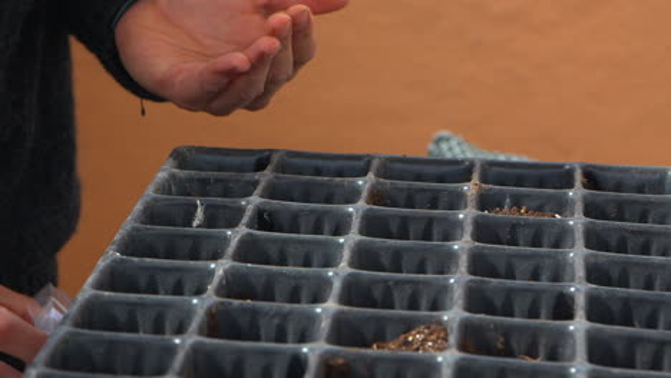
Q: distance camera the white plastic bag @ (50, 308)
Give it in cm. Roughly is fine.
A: 62
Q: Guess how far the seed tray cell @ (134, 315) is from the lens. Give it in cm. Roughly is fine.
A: 53
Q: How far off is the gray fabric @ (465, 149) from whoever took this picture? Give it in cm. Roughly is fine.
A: 82
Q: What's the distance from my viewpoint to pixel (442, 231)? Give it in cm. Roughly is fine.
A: 59
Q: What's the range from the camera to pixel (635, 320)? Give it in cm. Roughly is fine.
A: 54
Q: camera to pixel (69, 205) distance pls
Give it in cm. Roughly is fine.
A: 75
